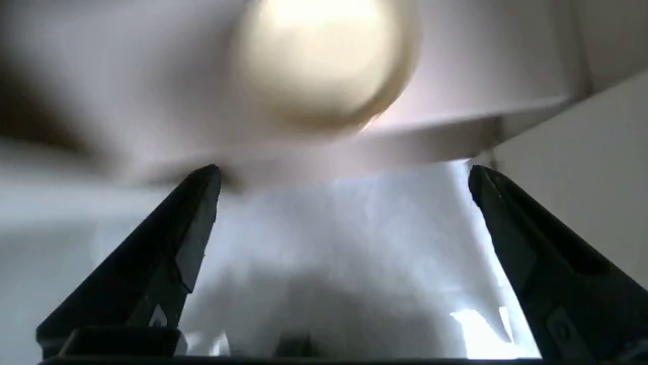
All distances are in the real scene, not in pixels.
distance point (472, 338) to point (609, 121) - 22 in
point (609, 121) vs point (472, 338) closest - point (609, 121)
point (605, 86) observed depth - 8 in
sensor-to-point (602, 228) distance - 10 in
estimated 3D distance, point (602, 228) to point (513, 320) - 19 in
